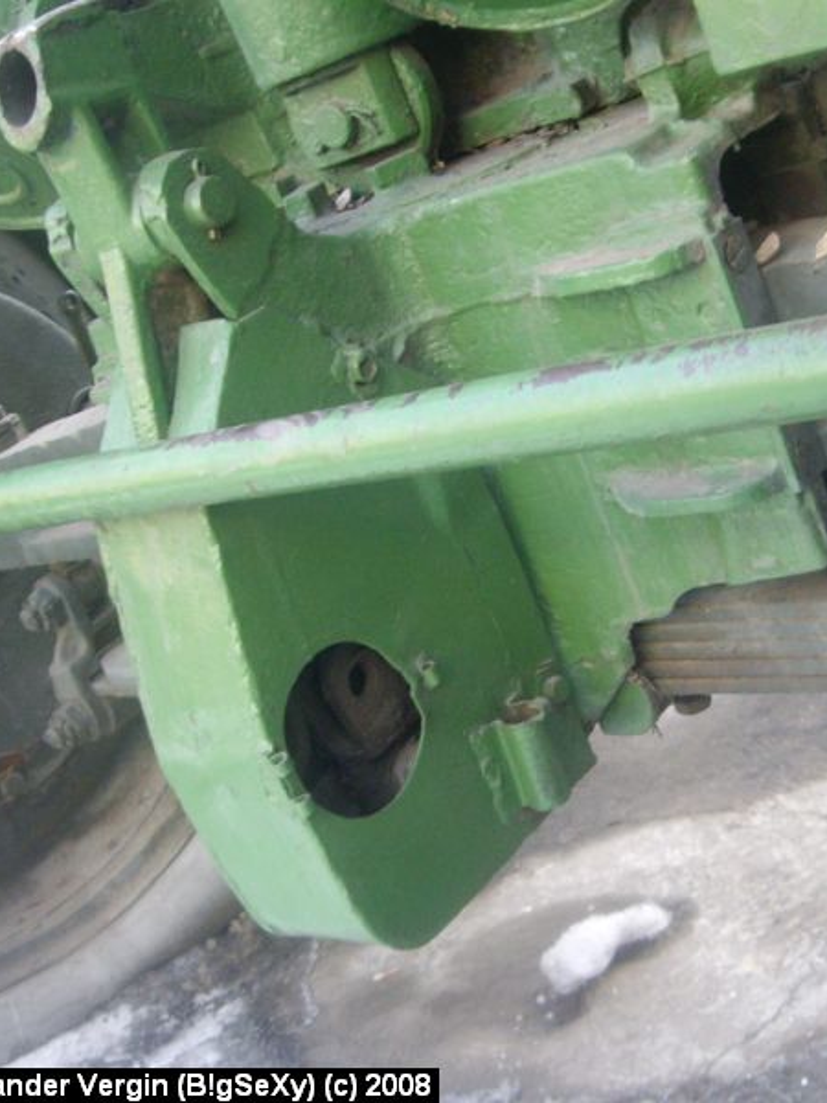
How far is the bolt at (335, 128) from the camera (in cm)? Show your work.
Endpoints: (329, 103), (329, 152)
Physical span ≈ 3.1 cm
Span in pixels = 152 - 103 = 49 px
Focal length ≈ 1610 px
Distance = focal length * physical span / span in pixels = 1610 * 3.1 / 49 = 101.9 cm
